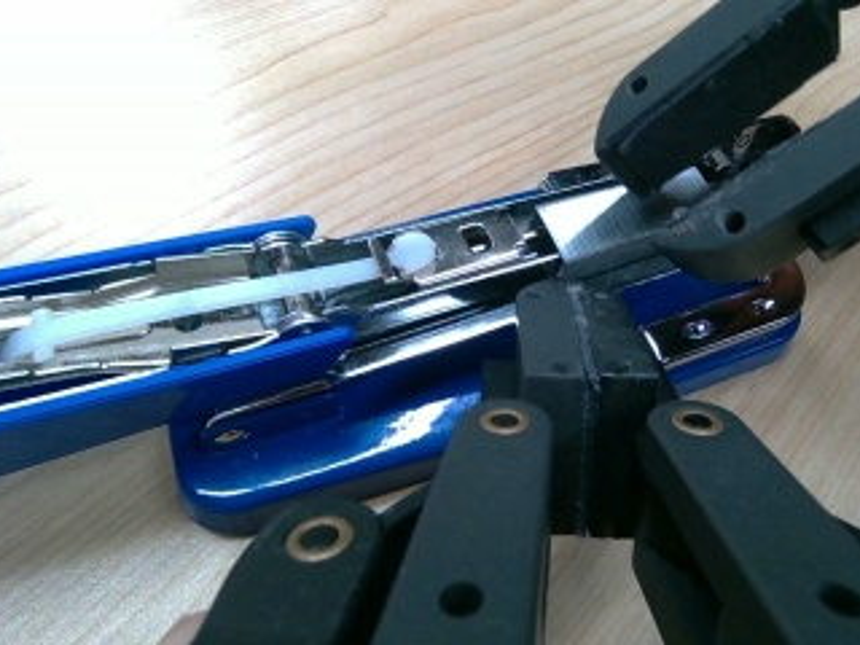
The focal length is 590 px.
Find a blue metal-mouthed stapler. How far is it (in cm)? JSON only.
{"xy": [310, 388], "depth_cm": 9.7}
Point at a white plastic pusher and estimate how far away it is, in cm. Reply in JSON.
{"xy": [55, 329], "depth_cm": 7.8}
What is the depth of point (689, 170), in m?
0.12
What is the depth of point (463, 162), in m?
0.16
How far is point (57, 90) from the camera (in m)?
0.15
